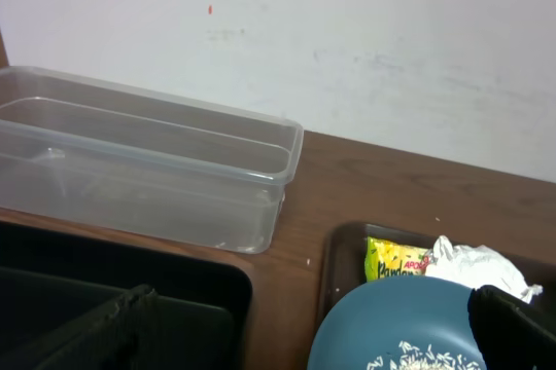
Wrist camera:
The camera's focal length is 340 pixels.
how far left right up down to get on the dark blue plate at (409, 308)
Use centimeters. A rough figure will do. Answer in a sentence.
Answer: Adjust 8 cm to the right and 15 cm down.
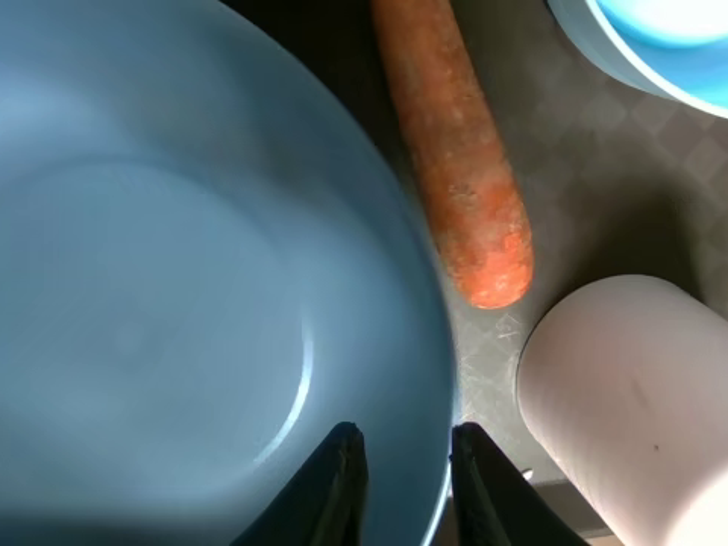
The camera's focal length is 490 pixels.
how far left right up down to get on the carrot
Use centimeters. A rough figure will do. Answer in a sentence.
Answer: Adjust 2 cm to the right and 4 cm up.
